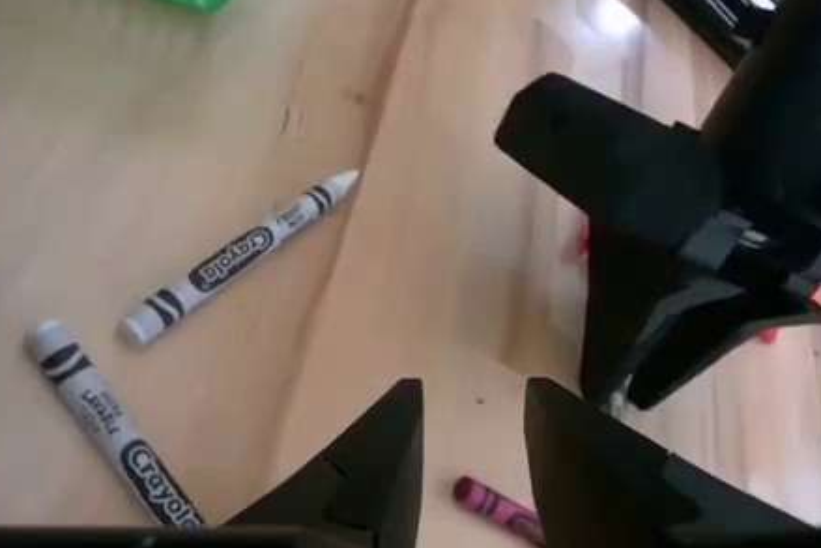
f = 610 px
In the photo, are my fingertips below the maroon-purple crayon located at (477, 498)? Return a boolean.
False

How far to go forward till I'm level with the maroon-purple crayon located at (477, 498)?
Approximately 2.2 inches

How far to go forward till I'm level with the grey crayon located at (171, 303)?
Approximately 1.8 inches

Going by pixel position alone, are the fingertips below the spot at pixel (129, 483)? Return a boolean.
False

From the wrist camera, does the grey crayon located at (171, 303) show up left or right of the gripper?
Left

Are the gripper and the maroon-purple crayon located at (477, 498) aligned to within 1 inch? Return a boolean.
False

